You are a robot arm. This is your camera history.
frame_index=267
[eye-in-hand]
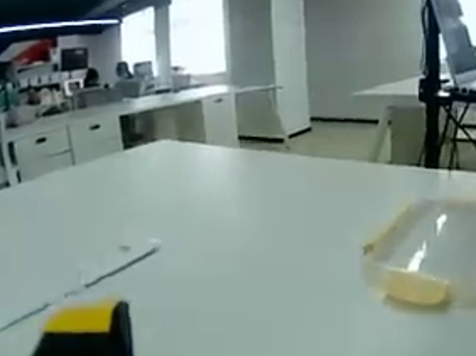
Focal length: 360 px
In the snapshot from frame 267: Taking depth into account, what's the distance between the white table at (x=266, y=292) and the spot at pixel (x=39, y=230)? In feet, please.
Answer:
1.4
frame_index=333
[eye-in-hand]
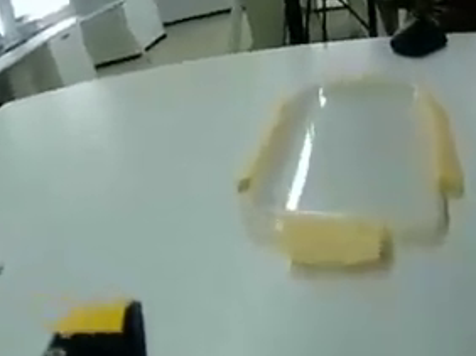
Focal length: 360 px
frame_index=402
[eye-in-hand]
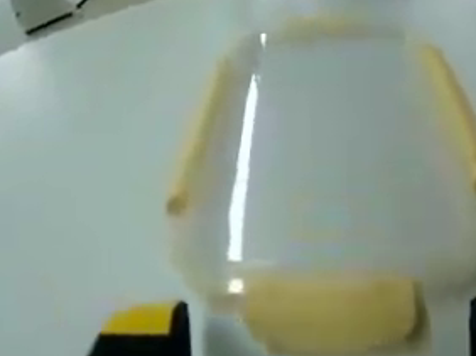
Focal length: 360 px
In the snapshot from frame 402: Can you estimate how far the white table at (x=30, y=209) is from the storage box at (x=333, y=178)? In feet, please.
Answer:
0.7
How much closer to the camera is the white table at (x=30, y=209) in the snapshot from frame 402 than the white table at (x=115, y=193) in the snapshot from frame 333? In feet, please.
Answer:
0.4
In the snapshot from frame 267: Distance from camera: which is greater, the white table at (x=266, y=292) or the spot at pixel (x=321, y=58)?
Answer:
spot at pixel (x=321, y=58)
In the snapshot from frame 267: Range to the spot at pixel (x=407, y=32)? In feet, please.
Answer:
13.8
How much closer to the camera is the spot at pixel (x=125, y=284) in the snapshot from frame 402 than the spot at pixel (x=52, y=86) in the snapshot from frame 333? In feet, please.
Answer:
7.9
